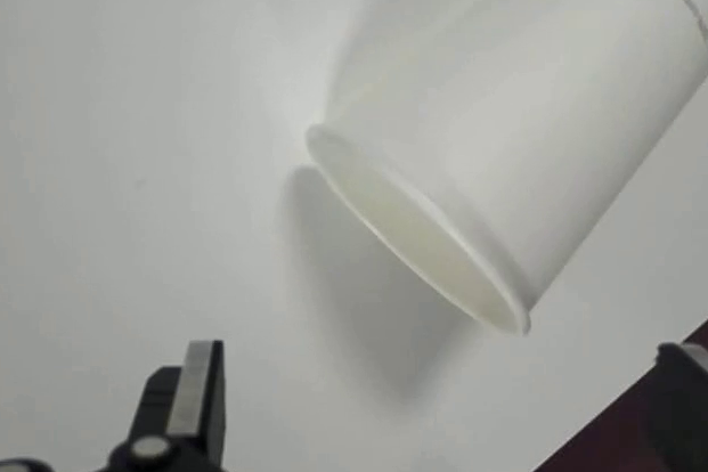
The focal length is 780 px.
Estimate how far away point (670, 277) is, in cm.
29.6
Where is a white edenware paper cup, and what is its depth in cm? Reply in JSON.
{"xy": [480, 153], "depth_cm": 17.3}
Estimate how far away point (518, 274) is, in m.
0.178
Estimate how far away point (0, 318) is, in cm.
23.0
